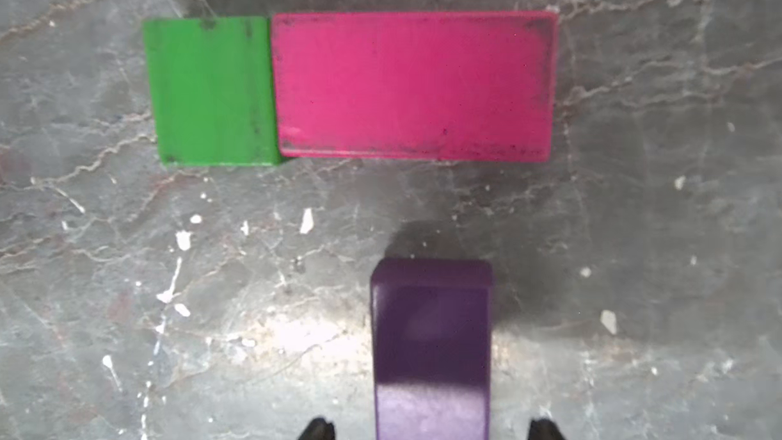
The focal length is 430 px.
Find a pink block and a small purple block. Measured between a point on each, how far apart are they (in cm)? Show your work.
Pink block: at (409, 86), depth ≈ 9.1 cm
Small purple block: at (430, 299), depth ≈ 9.8 cm
Offset across the image ≈ 4.4 cm
Depth offset = 9.8 - 9.1 = 0.7 cm
Distance = √(offset across the image² + depth offset²) = √(4.4² + 0.7²) = 4.5 cm
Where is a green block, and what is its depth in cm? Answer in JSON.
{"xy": [209, 56], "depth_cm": 9.4}
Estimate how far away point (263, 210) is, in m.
0.12
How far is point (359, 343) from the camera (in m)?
0.12
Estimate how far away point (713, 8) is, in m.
0.10
